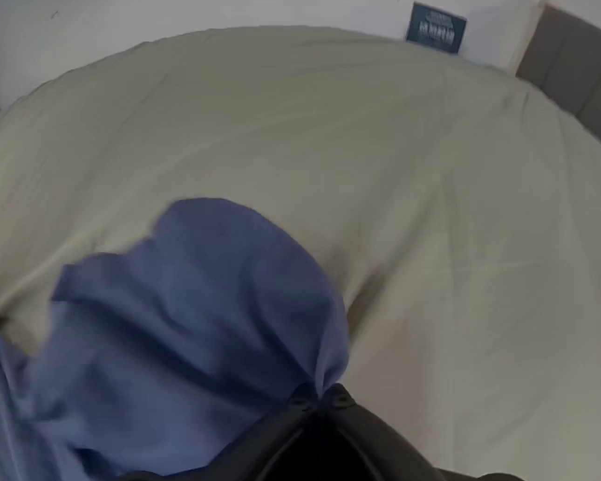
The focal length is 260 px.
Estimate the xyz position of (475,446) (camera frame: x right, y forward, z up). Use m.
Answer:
(0.083, 0.080, -0.096)

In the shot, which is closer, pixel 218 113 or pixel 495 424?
pixel 495 424

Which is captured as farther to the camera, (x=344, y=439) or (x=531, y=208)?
(x=531, y=208)

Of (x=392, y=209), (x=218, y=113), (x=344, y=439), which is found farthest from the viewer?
(x=218, y=113)

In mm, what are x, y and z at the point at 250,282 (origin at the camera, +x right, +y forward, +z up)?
(-24, 126, -20)

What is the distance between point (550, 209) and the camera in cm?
16.9

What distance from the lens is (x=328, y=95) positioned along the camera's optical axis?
0.804 feet

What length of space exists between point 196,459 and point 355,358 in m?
0.09

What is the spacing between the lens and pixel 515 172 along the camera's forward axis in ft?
0.63

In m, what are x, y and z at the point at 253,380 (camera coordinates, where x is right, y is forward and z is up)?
(-0.022, 0.104, -0.061)

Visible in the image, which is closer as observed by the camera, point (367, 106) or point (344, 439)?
point (344, 439)

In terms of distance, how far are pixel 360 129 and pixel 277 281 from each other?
15.1 cm

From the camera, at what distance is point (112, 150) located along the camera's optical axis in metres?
0.20

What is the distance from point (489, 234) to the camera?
149 mm

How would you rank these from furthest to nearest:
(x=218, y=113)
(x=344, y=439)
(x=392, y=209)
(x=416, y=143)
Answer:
(x=218, y=113) > (x=416, y=143) > (x=392, y=209) > (x=344, y=439)

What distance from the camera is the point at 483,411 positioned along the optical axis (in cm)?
9.0

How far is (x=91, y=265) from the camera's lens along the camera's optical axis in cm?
12.8

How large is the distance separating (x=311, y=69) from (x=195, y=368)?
13.38 inches

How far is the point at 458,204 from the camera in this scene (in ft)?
0.53

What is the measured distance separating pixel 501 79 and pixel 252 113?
58.7cm

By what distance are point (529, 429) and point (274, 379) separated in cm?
14.4

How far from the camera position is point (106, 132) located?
8.68 inches

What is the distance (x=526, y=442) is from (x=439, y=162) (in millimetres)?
203
